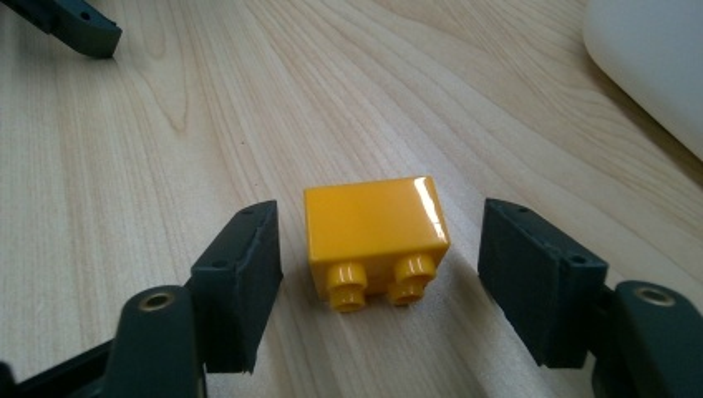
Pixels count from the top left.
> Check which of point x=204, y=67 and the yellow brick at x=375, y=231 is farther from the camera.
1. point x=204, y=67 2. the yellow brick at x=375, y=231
1. point x=204, y=67
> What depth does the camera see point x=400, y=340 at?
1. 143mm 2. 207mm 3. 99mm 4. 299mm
3. 99mm
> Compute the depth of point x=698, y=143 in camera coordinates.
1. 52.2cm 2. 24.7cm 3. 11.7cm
3. 11.7cm
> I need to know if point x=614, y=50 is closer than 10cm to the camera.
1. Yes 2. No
2. No
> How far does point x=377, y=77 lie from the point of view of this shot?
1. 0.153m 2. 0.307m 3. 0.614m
1. 0.153m
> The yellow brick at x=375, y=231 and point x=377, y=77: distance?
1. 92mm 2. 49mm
1. 92mm
